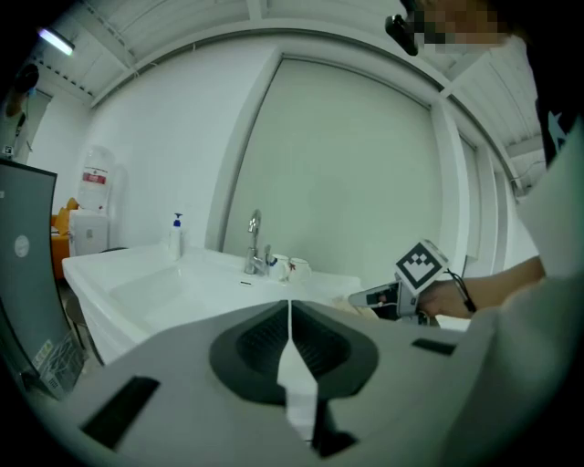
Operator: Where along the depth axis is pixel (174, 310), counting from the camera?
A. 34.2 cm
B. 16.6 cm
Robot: A. 34.2 cm
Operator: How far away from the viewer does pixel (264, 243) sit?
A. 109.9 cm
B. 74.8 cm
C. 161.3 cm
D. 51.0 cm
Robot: B. 74.8 cm
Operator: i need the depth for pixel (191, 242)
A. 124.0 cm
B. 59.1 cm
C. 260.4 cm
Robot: B. 59.1 cm
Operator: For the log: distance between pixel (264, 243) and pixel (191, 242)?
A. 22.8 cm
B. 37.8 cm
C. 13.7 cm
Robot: B. 37.8 cm
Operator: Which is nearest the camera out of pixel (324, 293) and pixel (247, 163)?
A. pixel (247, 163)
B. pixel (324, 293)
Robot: B. pixel (324, 293)
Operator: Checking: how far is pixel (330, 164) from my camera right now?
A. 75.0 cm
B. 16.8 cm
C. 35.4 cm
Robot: A. 75.0 cm
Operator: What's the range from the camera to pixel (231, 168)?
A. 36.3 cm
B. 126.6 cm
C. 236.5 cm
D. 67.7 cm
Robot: D. 67.7 cm
